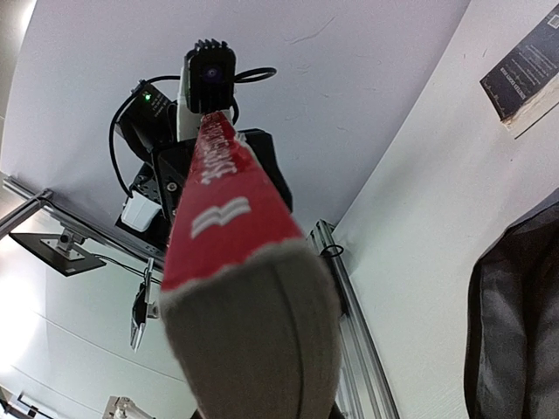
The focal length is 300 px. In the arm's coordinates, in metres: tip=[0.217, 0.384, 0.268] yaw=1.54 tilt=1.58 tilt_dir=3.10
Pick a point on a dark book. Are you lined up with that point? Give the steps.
Dark book: at (521, 86)
Where the gripper would land if lowered straight down: (539, 404)
Offset right in the picture ≈ 0.264 m (measured in the arm's xy plane; from this camera angle, the point appears left of the landing spot)
Offset up in the picture ≈ 0.267 m
Picture right, in the arm's axes = (cos(yaw), sin(yaw)) = (cos(1.54), sin(1.54)) = (0.031, 1.000)
Picture up, in the arm's axes = (-sin(yaw), cos(yaw)) = (-1.000, 0.031)
Move = offset right × picture right + offset up × picture up = 0.264 × (0.031, 1.000) + 0.267 × (-1.000, 0.031) = (-0.259, 0.272) m
Goal = tip + move = (0.217, 0.384) + (-0.259, 0.272) = (-0.042, 0.656) m
Distance to move = √((-0.259)² + 0.272²) = 0.376 m
Lined up (within 0.02 m)? 0.376 ≥ 0.02, so no
